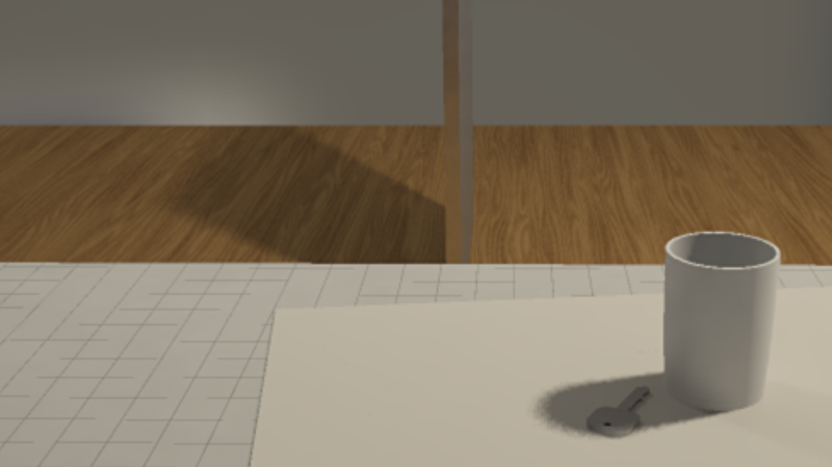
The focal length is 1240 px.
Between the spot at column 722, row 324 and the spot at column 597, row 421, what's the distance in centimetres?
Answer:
7.9 centimeters
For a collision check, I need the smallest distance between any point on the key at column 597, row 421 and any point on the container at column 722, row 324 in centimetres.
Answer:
0.9 centimeters
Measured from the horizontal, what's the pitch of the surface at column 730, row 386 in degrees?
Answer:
86 degrees
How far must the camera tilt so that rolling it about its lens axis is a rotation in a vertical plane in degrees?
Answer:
18 degrees
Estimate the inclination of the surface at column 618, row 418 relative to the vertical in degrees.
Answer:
90 degrees
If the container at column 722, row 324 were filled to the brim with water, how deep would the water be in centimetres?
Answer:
7.4 centimeters
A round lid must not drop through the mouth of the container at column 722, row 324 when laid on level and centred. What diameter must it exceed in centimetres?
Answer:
5.4 centimeters
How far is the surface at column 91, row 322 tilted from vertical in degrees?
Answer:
90 degrees
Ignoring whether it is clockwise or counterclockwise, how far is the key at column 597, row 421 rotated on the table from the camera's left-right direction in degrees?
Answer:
58 degrees
